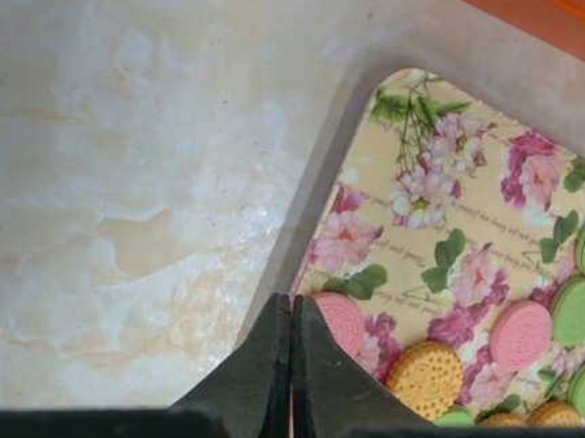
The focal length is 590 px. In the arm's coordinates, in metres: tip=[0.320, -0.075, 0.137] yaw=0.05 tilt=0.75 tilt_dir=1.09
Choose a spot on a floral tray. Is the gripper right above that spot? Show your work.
Floral tray: pixel (463, 202)
Going straight down, the gripper lands at: (173, 214)
Gap right in the image ≈ 0.156 m
Gap up in the image ≈ -0.007 m (measured parallel to the ground, though from here the point appears above the landing spot)
Image right, in the arm's axes = (cos(yaw), sin(yaw)) = (cos(0.05), sin(0.05)) = (0.999, 0.050)
Image up, in the arm's axes = (-sin(yaw), cos(yaw)) = (-0.050, 0.999)
Move = gap right × image right + gap up × image up = 0.156 × (0.999, 0.050) + (-0.007) × (-0.050, 0.999) = (0.156, 0.001) m
Goal = tip + move = (0.320, -0.075) + (0.156, 0.001) = (0.476, -0.074) m
Distance to move = √(0.156² + 0.001²) = 0.156 m
Lined up (within 0.02 m)? 0.156 ≥ 0.02, so no
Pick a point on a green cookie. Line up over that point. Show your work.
Green cookie: pixel (580, 299)
Going straight down, the gripper lands at: (173, 214)
Gap right in the image ≈ 0.251 m
Gap up in the image ≈ -0.075 m
Image right, in the arm's axes = (cos(yaw), sin(yaw)) = (cos(0.05), sin(0.05)) = (0.999, 0.050)
Image up, in the arm's axes = (-sin(yaw), cos(yaw)) = (-0.050, 0.999)
Move = gap right × image right + gap up × image up = 0.251 × (0.999, 0.050) + (-0.075) × (-0.050, 0.999) = (0.254, -0.062) m
Goal = tip + move = (0.320, -0.075) + (0.254, -0.062) = (0.574, -0.137) m
Distance to move = √(0.254² + (-0.062)²) = 0.261 m
Lined up to begin with (within 0.02 m)? 0.261 ≥ 0.02, so no
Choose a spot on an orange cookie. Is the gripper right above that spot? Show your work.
Orange cookie: pixel (424, 383)
Going straight down, the gripper lands at: (173, 214)
Gap right in the image ≈ 0.131 m
Gap up in the image ≈ -0.105 m
Image right, in the arm's axes = (cos(yaw), sin(yaw)) = (cos(0.05), sin(0.05)) = (0.999, 0.050)
Image up, in the arm's axes = (-sin(yaw), cos(yaw)) = (-0.050, 0.999)
Move = gap right × image right + gap up × image up = 0.131 × (0.999, 0.050) + (-0.105) × (-0.050, 0.999) = (0.136, -0.098) m
Goal = tip + move = (0.320, -0.075) + (0.136, -0.098) = (0.456, -0.173) m
Distance to move = √(0.136² + (-0.098)²) = 0.168 m
Lined up (within 0.02 m)? 0.168 ≥ 0.02, so no
